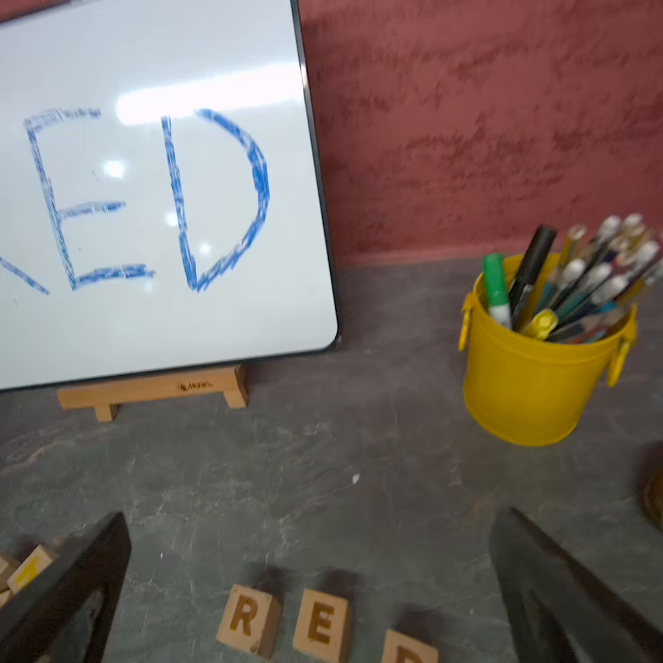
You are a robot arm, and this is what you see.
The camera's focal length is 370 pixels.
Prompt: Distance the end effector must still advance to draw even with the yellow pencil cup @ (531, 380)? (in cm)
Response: 15.5 cm

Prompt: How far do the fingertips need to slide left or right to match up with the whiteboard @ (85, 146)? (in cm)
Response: left 19.0 cm

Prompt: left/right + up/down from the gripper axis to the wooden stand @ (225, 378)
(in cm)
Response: left 7.7 cm; down 11.0 cm

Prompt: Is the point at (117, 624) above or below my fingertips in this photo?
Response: below

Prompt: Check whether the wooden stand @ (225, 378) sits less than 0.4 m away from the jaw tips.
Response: yes

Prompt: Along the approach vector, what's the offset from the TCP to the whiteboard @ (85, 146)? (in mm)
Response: 282 mm

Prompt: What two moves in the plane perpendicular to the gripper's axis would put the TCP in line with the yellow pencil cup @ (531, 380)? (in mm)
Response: right 156 mm; down 61 mm

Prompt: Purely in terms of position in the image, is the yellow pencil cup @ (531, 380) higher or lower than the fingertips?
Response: higher

